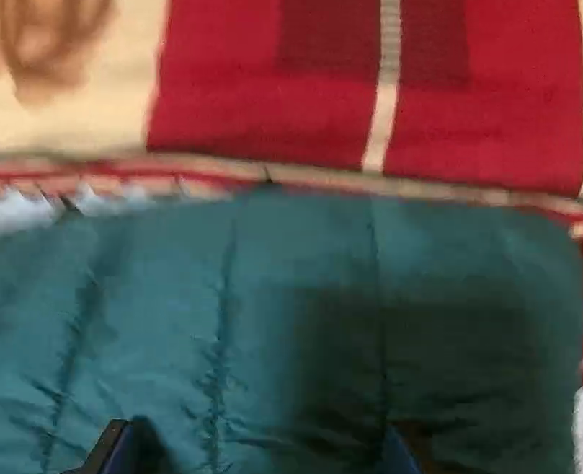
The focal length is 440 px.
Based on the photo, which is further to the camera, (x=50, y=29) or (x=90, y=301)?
(x=50, y=29)

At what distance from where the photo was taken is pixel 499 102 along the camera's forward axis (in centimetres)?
25.1

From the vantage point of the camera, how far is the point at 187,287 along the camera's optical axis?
16.7cm

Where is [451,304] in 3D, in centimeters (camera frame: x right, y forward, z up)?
(5.9, 15.6, -2.3)

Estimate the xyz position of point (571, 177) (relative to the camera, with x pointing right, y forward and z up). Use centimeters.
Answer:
(18.2, 24.7, 4.6)

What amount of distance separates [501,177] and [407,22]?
0.112 m

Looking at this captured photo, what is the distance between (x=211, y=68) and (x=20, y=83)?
149 mm

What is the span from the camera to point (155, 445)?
129 mm

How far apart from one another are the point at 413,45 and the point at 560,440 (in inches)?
8.92

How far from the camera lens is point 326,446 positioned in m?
0.127

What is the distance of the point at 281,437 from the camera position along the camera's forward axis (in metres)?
0.129

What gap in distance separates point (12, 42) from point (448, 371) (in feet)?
1.158

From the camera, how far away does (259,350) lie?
0.147 m

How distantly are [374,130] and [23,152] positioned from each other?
24.3cm

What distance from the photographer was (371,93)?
259 millimetres

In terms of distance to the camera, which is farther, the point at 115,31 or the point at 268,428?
the point at 115,31

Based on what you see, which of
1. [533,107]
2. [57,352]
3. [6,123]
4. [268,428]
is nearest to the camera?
[268,428]

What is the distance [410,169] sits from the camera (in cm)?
27.0

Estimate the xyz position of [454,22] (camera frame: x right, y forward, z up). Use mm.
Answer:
(104, 247, 139)

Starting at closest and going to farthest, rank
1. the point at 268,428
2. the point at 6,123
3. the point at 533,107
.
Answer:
the point at 268,428 < the point at 533,107 < the point at 6,123

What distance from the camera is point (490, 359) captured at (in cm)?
14.3

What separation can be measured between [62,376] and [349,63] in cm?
22.9

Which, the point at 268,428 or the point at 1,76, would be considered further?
the point at 1,76
